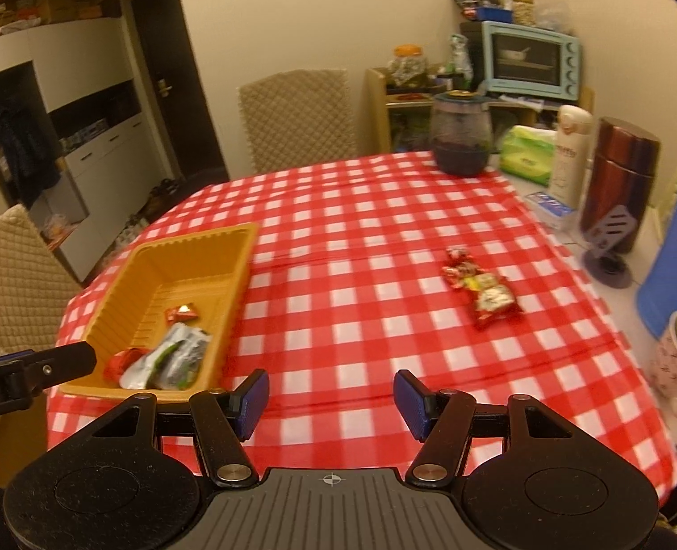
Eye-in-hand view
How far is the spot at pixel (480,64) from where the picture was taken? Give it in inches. 40.5 inches.
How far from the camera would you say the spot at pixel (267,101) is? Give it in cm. 116.5 centimeters.
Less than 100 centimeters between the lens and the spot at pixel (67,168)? No.
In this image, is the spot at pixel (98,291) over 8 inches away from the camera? Yes.
